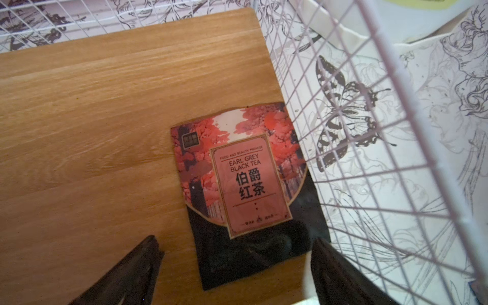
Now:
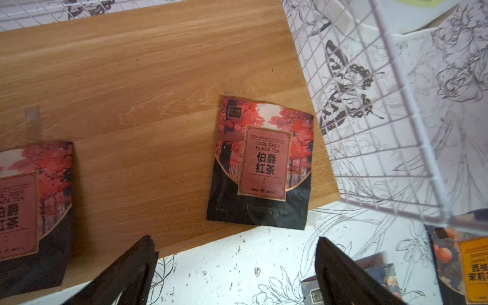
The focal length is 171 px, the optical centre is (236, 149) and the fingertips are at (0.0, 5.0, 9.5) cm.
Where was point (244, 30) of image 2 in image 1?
[213, 59]
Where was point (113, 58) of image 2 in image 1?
[49, 97]
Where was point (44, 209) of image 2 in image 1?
out of view
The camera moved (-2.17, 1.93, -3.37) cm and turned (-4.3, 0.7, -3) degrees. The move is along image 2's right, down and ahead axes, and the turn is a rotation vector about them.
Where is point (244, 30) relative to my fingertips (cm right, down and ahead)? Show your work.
Same point in image 1: (213, 59)
Lens distortion: small
Corrected for the turn = (213, 59) rotated by (4.3, -0.7, 3) degrees = (215, 41)
Shift in x = 215 - 244 = -29 px
Pixels from centre = 215 - 236 = -21 px
Depth = (focal length * move right - pixels from centre * move ahead) / shift = (171 * (-2.17) - (-21) * (-3.37)) / (-29) = (-371.07 - 70.77) / (-29) = -441.84 / (-29) = 15.2 cm
Right of the camera ≈ 0.8 cm
Down from the camera ≈ -9.9 cm
Offset = (right, down, depth) - fingertips = (0.8, -9.9, 15.2) - (0.0, 5.0, 9.5) = (0.8, -14.9, 5.7) cm
Between the fingers? no
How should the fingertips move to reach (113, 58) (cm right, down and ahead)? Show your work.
Same point in image 1: (49, 97)
Lens distortion: small
Corrected for the turn = (49, 97) rotated by (4.3, -0.7, 3) degrees = (42, 71)
Shift in x = 42 - 113 = -71 px
Pixels from centre = 42 - 236 = -194 px
Depth = (focal length * move right - pixels from centre * move ahead) / shift = (171 * (-2.17) - (-194) * (-3.37)) / (-71) = (-371.07 - 653.78) / (-71) = -1024.85 / (-71) = 14.4 cm
Right of the camera ≈ -10.3 cm
Down from the camera ≈ -7.2 cm
Offset = (right, down, depth) - fingertips = (-10.3, -7.2, 14.4) - (0.0, 5.0, 9.5) = (-10.3, -12.2, 4.9) cm
Between the fingers? no
